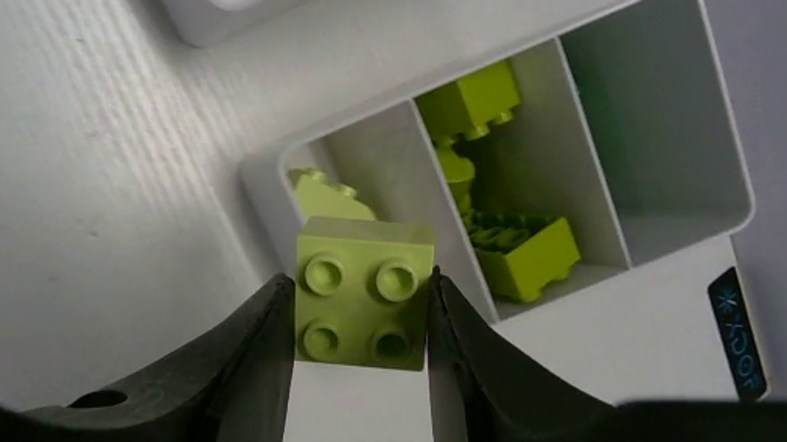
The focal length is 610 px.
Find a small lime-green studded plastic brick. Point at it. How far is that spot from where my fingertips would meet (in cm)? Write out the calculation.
Where the fingertips would meet: pixel (361, 289), depth ≈ 14.9 cm
Small lime-green studded plastic brick: pixel (361, 301), depth ≈ 14.1 cm
Ahead = object depth - fingertip depth = 14.1 - 14.9 = -0.8 cm
Right of the fingertips ≈ 0.0 cm
Down from the fingertips ≈ 0.2 cm
Total distance = √(ahead² + right² + down²) = √((-0.8)² + 0.0² + 0.2²) = 0.8 cm
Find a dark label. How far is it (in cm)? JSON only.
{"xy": [724, 290], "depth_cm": 43.4}
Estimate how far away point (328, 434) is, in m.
0.304
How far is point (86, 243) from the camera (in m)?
0.251
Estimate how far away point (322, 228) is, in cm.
14.7
